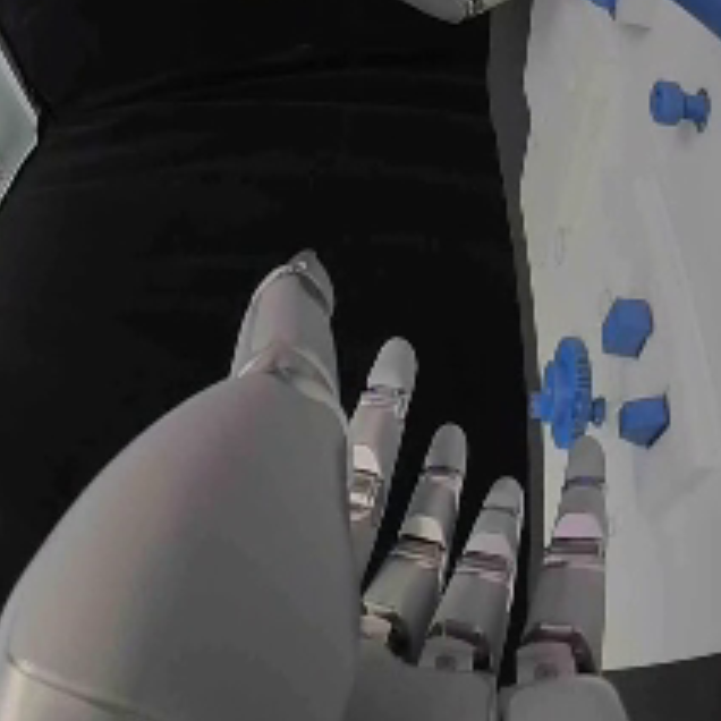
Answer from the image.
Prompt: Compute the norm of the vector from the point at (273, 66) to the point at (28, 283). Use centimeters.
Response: Looks like 90.4 cm.

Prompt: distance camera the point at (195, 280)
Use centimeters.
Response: It's roughly 98.2 cm from the lens.

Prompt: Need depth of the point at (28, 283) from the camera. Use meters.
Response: Approximately 1.093 m.

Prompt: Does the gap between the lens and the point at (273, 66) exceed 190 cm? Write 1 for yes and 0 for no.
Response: 0

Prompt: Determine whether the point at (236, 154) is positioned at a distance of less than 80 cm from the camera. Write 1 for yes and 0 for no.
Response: 0

